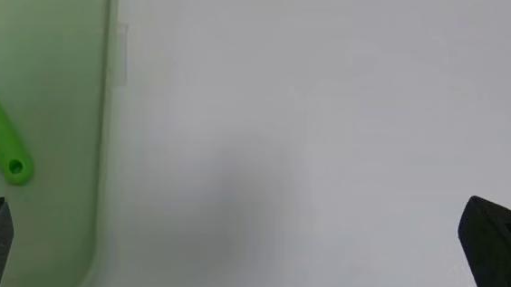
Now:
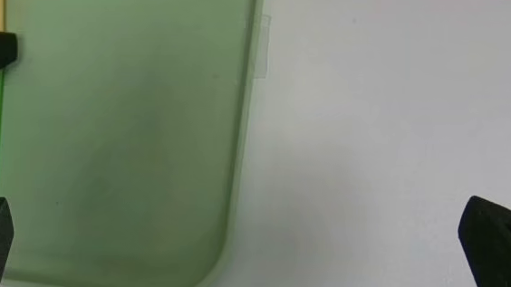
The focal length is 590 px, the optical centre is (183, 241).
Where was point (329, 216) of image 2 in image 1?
[196, 217]
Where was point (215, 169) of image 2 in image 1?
[82, 178]
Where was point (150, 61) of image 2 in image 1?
[10, 71]
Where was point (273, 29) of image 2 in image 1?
[130, 36]
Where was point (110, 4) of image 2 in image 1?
out of view
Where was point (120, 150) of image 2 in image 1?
out of view
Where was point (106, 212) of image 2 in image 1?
out of view
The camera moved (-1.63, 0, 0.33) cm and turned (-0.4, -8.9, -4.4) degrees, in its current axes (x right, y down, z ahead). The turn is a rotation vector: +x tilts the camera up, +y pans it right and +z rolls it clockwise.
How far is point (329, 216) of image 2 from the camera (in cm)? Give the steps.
Match in image 1: (196, 217)
Lens distortion: small
Corrected for the turn = (196, 217) rotated by (0.4, 8.9, 4.4) degrees = (291, 217)
Disparity in x = 291 - 329 = -38 px
Pixels from centre = 291 - 183 = 108 px
Depth = (focal length × move right - pixels from centre × move ahead) / disparity = (590 × (-1.63) - 108 × 0.33) / (-38) = (-961.7 - 35.64) / (-38) = -997.34 / (-38) = 26.2 cm
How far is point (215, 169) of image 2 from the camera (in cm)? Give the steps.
Match in image 1: (82, 178)
Lens distortion: small
Corrected for the turn = (82, 178) rotated by (0.4, 8.9, 4.4) degrees = (180, 171)
Disparity in x = 180 - 215 = -35 px
Pixels from centre = 180 - 183 = -3 px
Depth = (focal length × move right - pixels from centre × move ahead) / disparity = (590 × (-1.63) - (-3) × 0.33) / (-35) = (-961.7 - (-0.99)) / (-35) = -960.71 / (-35) = 27.4 cm
